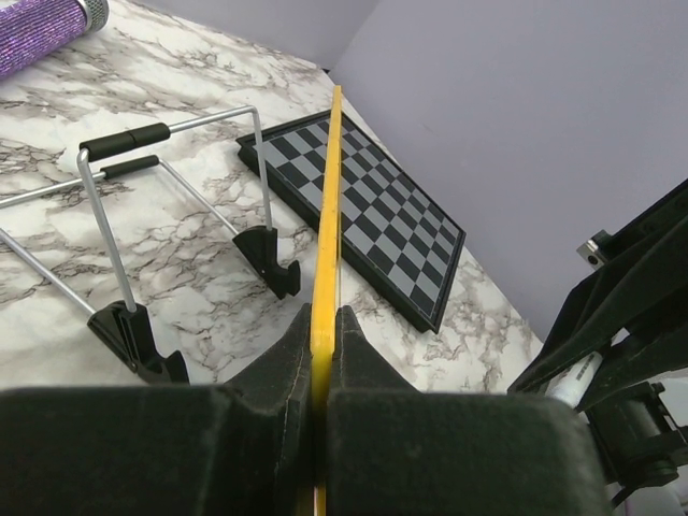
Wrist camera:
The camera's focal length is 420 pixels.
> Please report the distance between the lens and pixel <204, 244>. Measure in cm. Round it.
Relative to the camera, pixel <204, 244> sits at a depth of 37cm.
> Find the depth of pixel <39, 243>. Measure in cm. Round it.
In camera coordinates, pixel <39, 243> has a depth of 28cm.
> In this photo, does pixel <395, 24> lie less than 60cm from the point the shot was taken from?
No
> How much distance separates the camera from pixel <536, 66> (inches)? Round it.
The distance from the camera to pixel <536, 66> is 27in.
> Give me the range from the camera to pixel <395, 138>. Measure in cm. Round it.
Pixel <395, 138> lies at roughly 87cm from the camera.
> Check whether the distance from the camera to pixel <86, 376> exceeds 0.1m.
Yes
